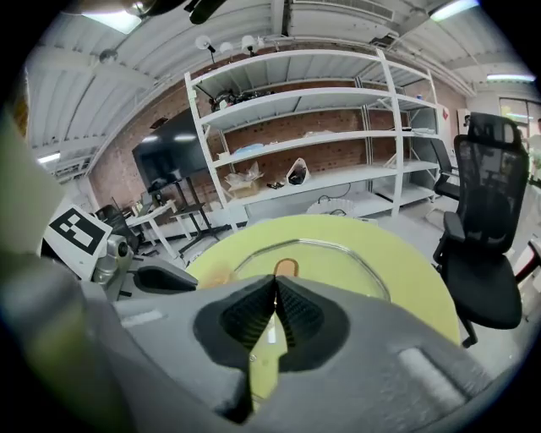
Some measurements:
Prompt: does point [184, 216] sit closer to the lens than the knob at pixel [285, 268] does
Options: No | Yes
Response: No

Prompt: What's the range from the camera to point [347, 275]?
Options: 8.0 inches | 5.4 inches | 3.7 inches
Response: 8.0 inches

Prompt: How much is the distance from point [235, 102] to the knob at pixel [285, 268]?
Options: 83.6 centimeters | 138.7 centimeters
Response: 138.7 centimeters

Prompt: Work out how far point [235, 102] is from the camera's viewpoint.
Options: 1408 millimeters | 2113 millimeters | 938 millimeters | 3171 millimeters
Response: 938 millimeters

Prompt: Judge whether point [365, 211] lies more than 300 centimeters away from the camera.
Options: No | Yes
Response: No

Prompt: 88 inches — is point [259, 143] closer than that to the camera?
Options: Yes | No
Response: Yes

